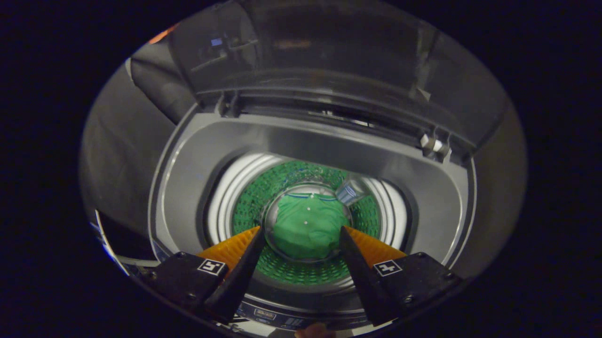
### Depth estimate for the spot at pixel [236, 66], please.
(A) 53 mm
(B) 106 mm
(B)

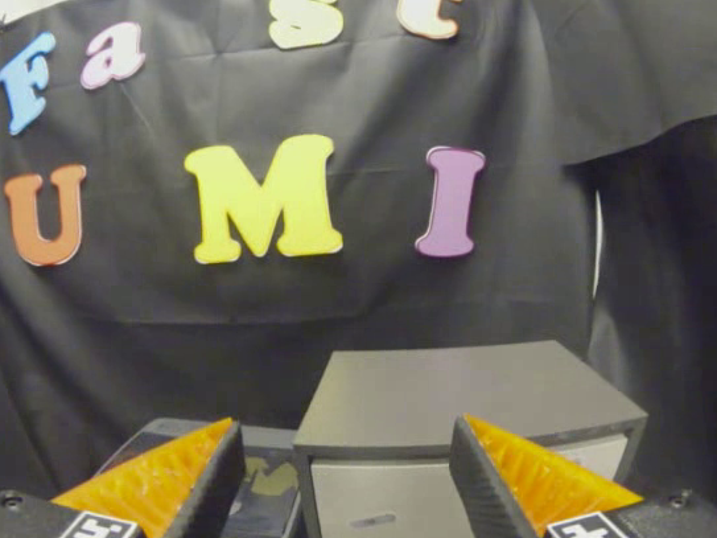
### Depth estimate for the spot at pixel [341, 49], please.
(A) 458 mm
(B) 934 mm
(A)

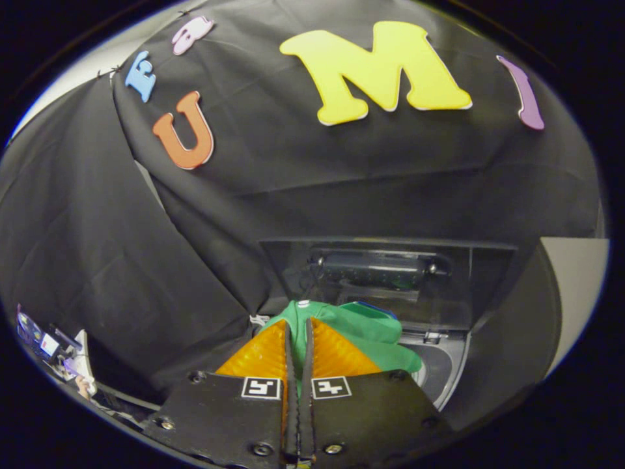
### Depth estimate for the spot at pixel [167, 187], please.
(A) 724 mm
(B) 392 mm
(A)

